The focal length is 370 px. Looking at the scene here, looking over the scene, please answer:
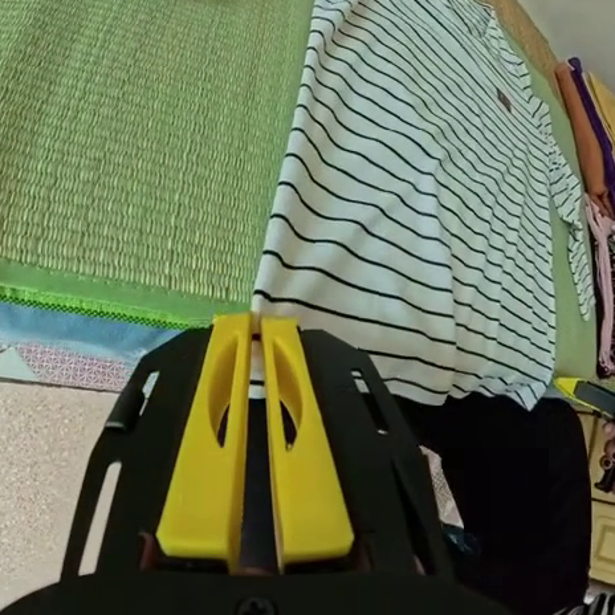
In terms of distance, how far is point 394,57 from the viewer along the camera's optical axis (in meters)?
0.500

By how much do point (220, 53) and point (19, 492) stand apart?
1167 mm

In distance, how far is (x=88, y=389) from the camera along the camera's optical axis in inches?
36.45

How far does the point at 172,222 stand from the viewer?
30.7 cm

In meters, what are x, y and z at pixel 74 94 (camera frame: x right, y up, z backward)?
(-0.195, 0.192, -0.255)

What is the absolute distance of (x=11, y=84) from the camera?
0.214 metres

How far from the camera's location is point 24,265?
9.08 inches

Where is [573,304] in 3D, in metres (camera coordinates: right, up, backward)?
(0.747, 0.020, -0.910)

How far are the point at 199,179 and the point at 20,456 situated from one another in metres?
1.000

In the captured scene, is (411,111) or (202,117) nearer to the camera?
(202,117)

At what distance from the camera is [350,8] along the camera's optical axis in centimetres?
43.4

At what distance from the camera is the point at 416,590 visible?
49 mm

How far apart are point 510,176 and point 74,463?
1326 millimetres

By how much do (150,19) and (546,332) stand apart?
898mm

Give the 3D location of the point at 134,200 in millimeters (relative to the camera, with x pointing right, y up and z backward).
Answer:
(-144, 93, -287)

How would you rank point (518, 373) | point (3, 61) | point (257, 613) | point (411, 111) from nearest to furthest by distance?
point (257, 613) → point (3, 61) → point (411, 111) → point (518, 373)

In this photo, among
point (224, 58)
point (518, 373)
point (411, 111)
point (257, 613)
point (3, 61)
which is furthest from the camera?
point (518, 373)

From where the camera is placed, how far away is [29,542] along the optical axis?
76.2 centimetres

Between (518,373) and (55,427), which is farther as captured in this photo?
(55,427)

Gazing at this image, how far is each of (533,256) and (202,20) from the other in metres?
0.742

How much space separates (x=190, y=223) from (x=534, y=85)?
46.09 inches

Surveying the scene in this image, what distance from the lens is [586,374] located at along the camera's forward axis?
1002mm

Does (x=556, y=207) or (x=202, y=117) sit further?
(x=556, y=207)
